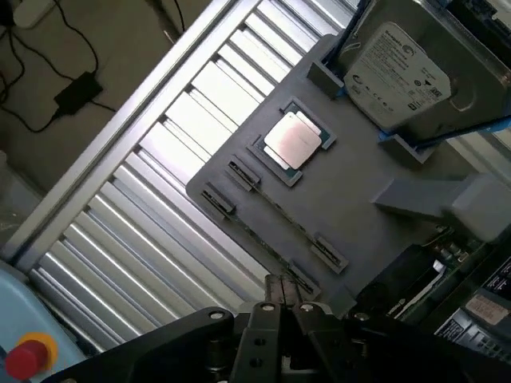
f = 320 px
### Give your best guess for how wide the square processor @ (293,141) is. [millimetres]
I'd estimate 43 mm.

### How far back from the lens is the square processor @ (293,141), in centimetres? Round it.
Roughly 29 cm.

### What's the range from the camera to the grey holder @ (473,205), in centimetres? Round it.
It's 16 cm away.

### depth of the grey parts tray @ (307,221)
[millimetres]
That's 302 mm.

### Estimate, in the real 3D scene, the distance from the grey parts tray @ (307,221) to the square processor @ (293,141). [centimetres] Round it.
Best guess: 8 cm.

